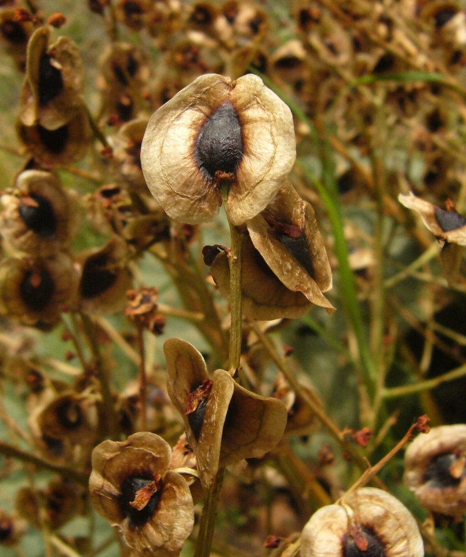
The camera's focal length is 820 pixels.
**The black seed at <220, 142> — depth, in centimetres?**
I'd say 6.8 centimetres.

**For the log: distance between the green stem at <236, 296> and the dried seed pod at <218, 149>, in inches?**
~0.5 inches

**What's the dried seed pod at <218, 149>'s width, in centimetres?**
Just about 1.3 centimetres.

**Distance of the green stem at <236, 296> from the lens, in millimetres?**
That's 64 millimetres.

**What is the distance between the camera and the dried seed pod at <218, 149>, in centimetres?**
6.8 centimetres from the camera.

